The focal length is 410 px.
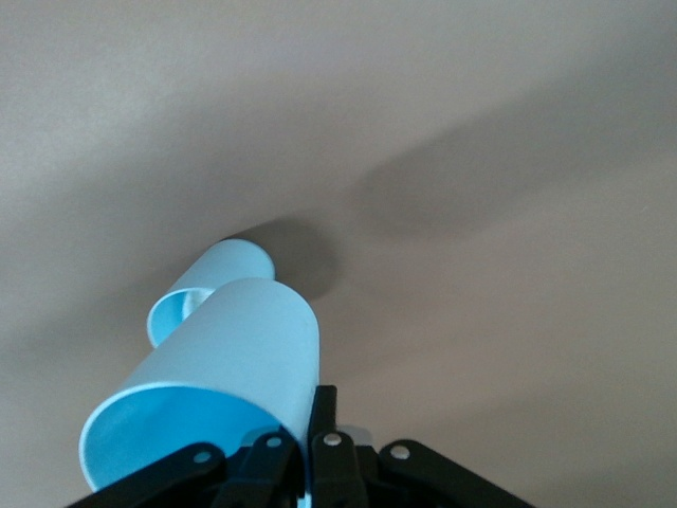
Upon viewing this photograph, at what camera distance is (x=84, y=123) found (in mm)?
283

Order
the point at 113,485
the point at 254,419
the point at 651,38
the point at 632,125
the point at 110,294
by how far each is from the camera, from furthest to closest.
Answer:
the point at 110,294 → the point at 632,125 → the point at 651,38 → the point at 254,419 → the point at 113,485

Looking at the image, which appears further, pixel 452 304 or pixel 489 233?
pixel 452 304

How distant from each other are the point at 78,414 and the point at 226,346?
1.431 feet

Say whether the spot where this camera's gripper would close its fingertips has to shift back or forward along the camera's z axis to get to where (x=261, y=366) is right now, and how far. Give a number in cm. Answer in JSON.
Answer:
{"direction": "back", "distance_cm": 3.6}

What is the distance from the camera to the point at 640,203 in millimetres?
289

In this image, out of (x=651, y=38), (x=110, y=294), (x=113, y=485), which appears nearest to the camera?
(x=113, y=485)

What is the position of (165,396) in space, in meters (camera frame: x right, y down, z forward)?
(-0.072, 0.058, 0.166)

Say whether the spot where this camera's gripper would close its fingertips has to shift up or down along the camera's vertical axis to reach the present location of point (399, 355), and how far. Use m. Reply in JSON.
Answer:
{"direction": "down", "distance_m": 0.032}

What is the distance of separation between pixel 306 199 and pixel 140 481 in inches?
8.99

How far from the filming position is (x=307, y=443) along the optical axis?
0.124 m

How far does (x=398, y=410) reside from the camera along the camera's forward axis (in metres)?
0.419

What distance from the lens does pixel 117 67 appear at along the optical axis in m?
0.263

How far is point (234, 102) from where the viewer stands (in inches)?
10.67

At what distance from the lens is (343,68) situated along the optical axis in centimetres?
25.6

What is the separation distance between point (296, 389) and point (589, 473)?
475mm

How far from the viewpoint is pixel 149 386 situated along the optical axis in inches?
4.54

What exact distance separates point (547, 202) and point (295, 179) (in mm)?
182

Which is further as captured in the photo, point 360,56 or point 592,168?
point 592,168

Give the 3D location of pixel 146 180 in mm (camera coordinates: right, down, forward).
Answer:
(-144, -56, 301)

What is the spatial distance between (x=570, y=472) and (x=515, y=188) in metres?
0.357

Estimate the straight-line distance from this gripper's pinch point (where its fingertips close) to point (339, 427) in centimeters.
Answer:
29.7

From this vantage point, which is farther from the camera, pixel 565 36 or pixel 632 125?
pixel 632 125

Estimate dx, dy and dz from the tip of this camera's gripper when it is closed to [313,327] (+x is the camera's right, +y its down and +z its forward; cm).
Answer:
(-0.1, -2.9, 1.4)

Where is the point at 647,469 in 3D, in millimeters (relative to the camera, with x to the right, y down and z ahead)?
(332, 231, 440)

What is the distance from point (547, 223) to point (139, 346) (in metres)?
0.375

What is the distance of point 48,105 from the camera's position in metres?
0.277
